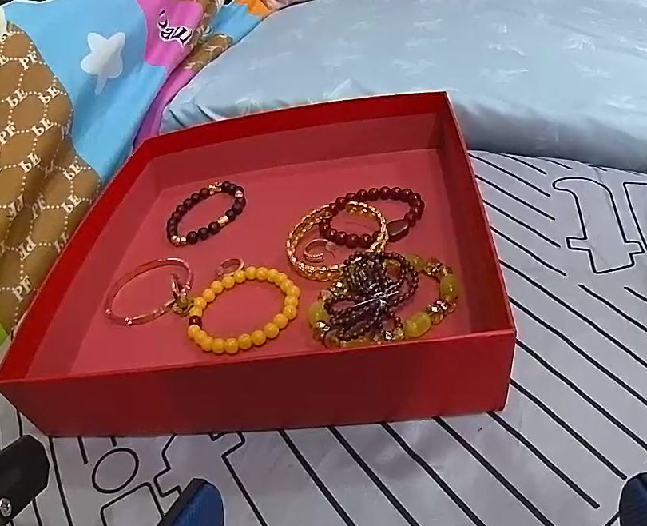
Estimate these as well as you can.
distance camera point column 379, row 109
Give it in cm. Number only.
35.2

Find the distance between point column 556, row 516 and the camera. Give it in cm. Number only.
14.8

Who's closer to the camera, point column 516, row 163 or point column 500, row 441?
point column 500, row 441

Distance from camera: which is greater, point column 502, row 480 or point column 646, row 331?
point column 646, row 331

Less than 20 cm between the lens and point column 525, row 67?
No

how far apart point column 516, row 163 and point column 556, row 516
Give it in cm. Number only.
25.4

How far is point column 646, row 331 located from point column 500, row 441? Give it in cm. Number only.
9.9

